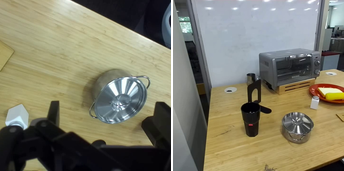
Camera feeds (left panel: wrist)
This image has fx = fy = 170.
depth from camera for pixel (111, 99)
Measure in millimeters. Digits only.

379

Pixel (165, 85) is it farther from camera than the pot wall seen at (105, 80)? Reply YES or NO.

YES

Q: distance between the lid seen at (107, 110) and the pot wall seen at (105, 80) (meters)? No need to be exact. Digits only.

0.07

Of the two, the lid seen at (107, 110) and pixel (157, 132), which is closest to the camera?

lid seen at (107, 110)

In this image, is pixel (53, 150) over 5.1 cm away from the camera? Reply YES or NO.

YES

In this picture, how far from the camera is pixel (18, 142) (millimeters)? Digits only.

99

